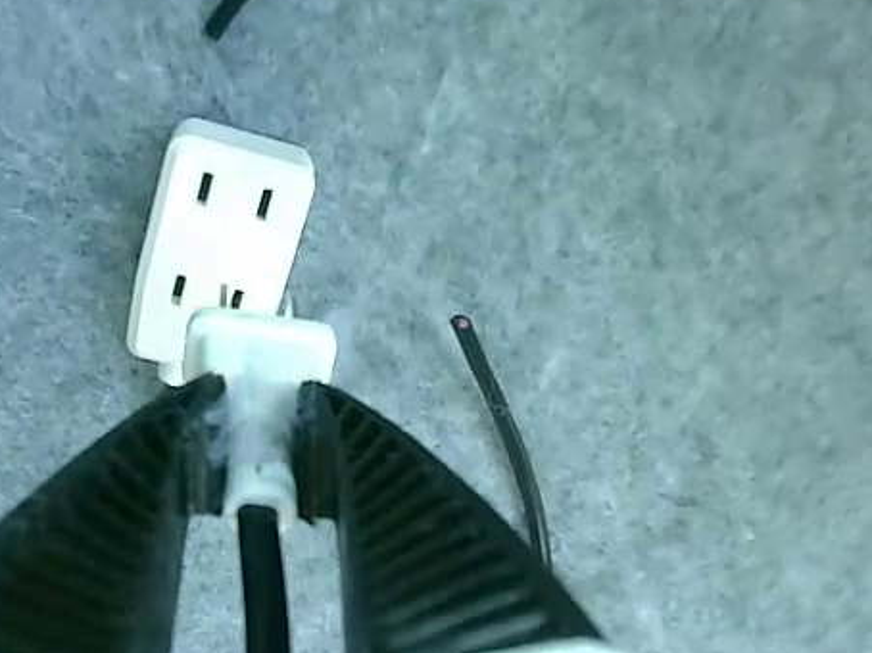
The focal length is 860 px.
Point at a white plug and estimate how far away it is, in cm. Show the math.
Position in the image: (231, 204)
Edges: (145, 242), (287, 277)
Apparent span = √((287 − 145)² + (277 − 242)²) = 146 px
True span ≈ 3.0 cm
Depth = focal length × true span ÷ apparent span = 860 × 3.0 ÷ 146 = 17.7 cm
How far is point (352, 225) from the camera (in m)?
0.193
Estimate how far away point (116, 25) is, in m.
0.177
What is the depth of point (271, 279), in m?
0.179
